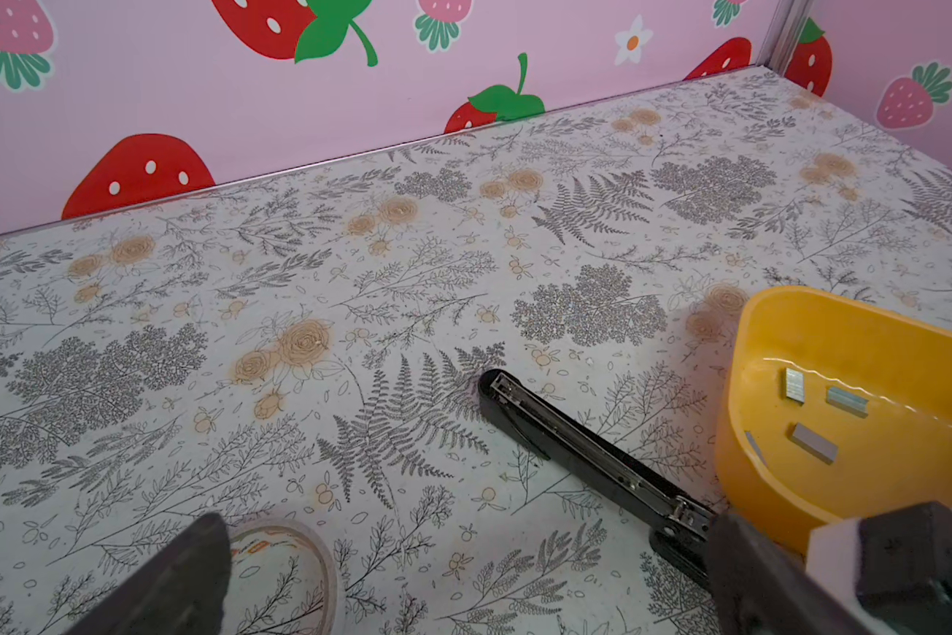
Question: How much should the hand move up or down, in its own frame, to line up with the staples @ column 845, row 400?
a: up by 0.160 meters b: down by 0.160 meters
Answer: b

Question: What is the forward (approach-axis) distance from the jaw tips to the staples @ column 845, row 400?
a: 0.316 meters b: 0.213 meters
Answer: b

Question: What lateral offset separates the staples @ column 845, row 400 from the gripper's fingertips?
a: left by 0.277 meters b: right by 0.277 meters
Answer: b

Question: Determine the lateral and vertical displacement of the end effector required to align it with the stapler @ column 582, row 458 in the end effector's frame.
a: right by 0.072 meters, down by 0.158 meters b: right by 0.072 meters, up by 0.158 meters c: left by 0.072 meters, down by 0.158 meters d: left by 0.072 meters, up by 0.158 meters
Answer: a

